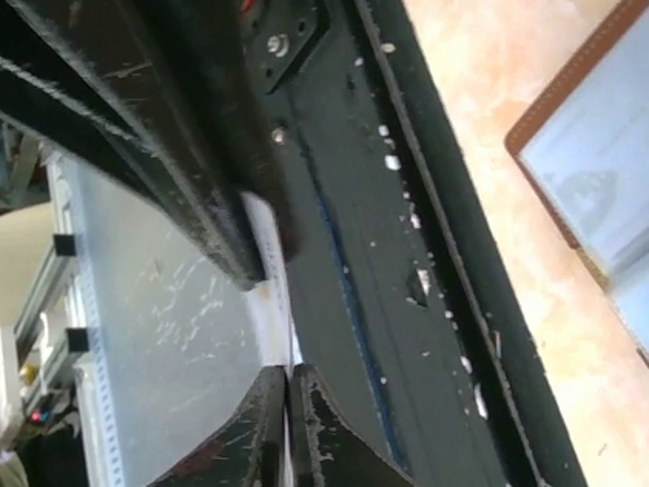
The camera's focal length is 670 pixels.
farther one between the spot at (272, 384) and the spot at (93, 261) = spot at (93, 261)
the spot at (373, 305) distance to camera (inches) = 14
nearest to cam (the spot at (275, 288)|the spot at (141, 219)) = spot at (275, 288)
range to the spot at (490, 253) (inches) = 12
